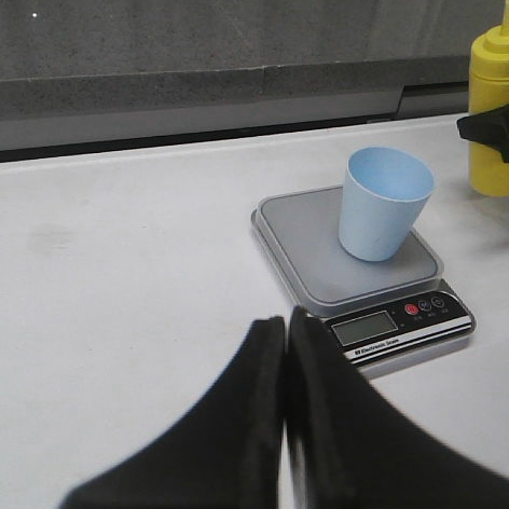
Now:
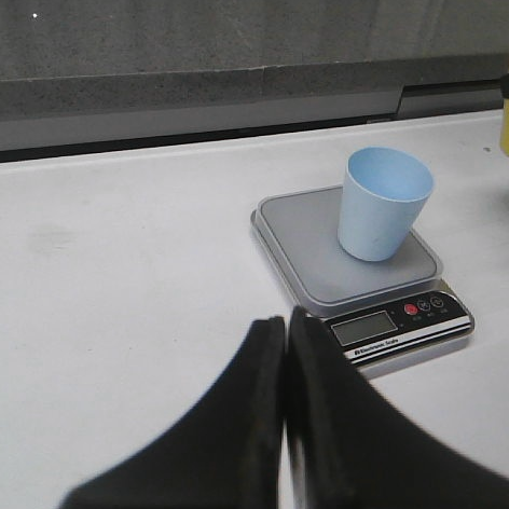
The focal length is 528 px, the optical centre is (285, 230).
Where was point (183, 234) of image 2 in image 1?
[184, 234]
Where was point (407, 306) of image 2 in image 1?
[407, 306]
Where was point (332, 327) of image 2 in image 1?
[333, 327]
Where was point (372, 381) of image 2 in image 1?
[373, 381]
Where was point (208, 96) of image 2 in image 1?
[208, 96]
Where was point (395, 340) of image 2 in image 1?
[395, 340]
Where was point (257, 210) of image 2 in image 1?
[257, 210]
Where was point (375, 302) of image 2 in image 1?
[376, 302]
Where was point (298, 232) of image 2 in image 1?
[298, 232]
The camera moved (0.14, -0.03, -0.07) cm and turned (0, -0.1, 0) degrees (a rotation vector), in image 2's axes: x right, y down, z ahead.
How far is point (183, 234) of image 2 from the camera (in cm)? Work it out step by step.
Same point in image 1: (184, 234)
Lens distortion: small
Corrected for the turn = (184, 234) rotated by (0, 0.1, 0) degrees = (185, 234)
Parallax in x = 185 - 183 = 2 px, too small to triangulate
Estimated depth ≈ 52.8 cm
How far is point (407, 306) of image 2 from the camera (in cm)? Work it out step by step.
Same point in image 1: (407, 306)
Lens distortion: small
Corrected for the turn = (407, 306) rotated by (0, 0.1, 0) degrees = (408, 306)
Parallax in x = 408 - 407 = 1 px, too small to triangulate
Estimated depth ≈ 46.7 cm
